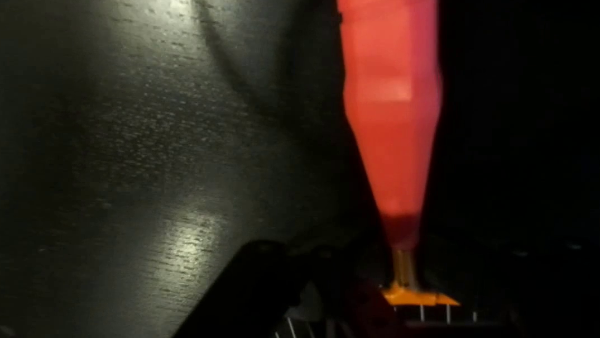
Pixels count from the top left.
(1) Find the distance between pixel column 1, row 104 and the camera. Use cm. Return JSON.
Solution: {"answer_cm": 18.7}
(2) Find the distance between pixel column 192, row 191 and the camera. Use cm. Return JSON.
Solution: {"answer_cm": 19.2}
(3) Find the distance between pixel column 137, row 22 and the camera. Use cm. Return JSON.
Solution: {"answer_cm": 16.2}
